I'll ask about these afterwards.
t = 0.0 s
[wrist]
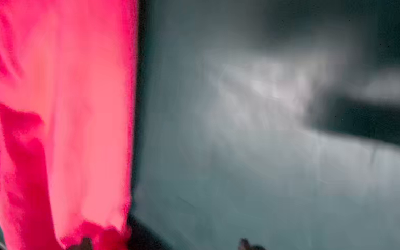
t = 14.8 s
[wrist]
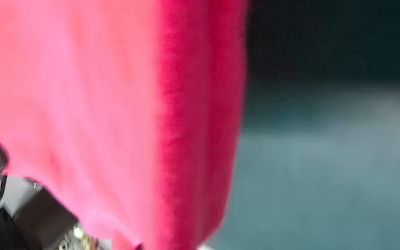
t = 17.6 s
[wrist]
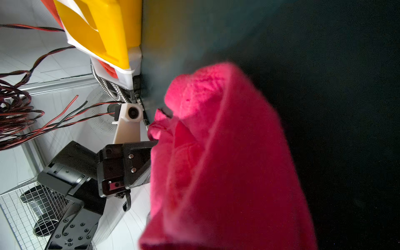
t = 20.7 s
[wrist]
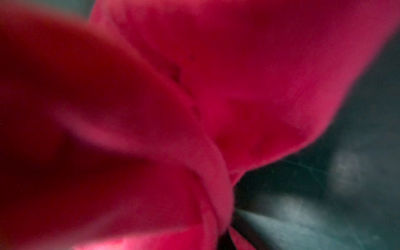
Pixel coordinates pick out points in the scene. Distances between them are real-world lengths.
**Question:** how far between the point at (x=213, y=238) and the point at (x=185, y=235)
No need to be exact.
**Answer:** 19 millimetres

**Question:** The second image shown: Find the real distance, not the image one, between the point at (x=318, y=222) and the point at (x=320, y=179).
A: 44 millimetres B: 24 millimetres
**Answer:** B: 24 millimetres

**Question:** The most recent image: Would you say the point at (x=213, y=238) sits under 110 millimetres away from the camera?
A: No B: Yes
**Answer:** B: Yes

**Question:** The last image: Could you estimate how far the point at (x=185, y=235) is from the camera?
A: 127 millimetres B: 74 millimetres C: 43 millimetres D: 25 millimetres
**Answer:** B: 74 millimetres

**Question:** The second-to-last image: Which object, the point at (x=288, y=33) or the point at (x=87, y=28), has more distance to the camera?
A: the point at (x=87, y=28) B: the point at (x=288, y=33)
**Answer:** A: the point at (x=87, y=28)

